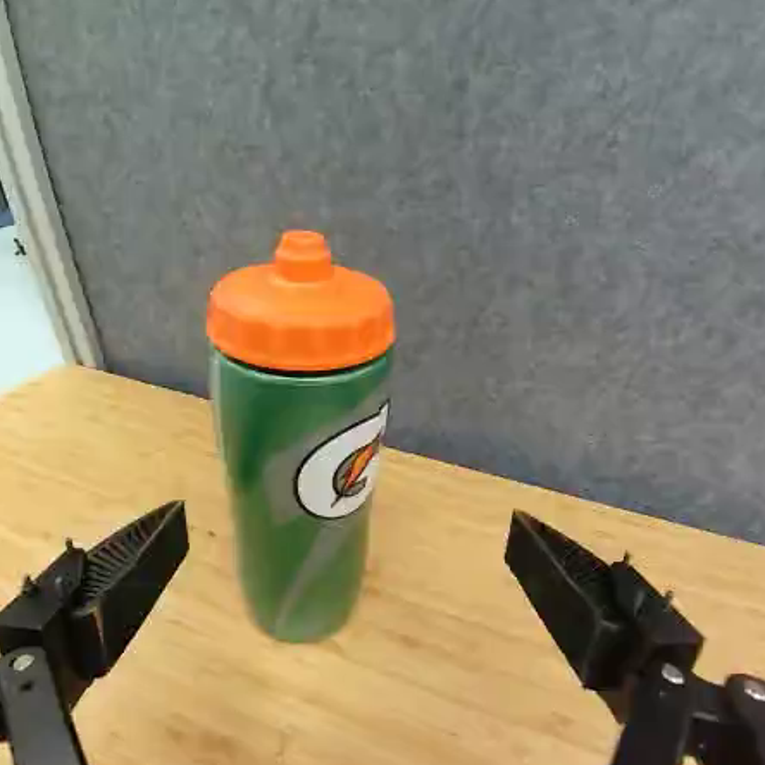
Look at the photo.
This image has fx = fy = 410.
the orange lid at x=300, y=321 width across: 6.5 centimeters
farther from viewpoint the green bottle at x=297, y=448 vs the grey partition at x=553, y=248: The grey partition
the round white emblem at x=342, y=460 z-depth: 16.4 centimeters
